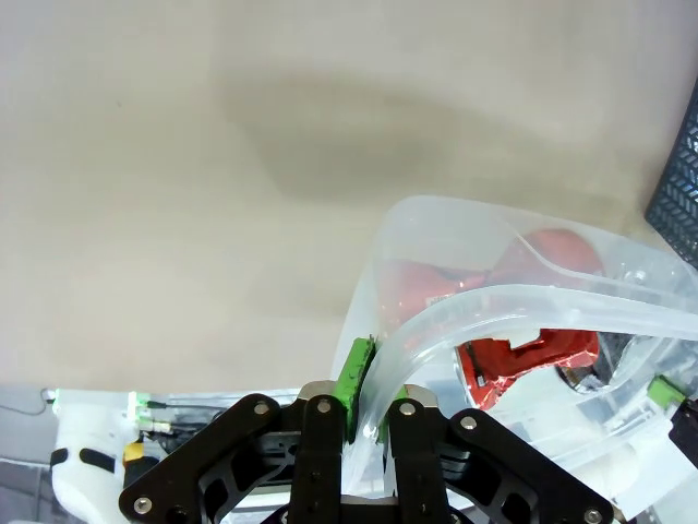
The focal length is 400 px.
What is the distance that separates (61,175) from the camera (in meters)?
0.241

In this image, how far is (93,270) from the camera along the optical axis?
0.983 ft

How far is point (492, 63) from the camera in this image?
0.266m

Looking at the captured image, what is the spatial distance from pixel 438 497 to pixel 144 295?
32.9cm

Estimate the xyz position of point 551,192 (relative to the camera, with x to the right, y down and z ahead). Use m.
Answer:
(0.206, -0.076, 0.362)

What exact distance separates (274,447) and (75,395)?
0.556 metres

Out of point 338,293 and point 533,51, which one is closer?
point 533,51

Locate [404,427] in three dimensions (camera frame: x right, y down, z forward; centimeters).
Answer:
(1.5, 4.3, 10.0)

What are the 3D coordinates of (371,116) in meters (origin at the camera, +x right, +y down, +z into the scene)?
(0.016, -0.111, 0.277)

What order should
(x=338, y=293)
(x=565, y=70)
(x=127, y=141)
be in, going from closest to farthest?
(x=127, y=141) → (x=565, y=70) → (x=338, y=293)

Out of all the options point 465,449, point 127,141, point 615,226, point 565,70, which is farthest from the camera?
point 615,226

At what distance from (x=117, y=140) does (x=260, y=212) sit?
0.414 ft

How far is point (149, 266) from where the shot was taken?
313mm

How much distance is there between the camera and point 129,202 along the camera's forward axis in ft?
0.893

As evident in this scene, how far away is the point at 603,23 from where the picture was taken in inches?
9.85

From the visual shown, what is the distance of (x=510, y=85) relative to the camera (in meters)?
0.280

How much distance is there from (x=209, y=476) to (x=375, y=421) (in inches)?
2.21

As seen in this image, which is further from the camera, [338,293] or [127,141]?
[338,293]

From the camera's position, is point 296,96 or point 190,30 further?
point 296,96

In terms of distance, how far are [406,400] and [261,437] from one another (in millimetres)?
44

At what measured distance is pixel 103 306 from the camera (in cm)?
32.6

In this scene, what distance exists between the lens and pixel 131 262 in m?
0.306

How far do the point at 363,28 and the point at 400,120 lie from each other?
77mm
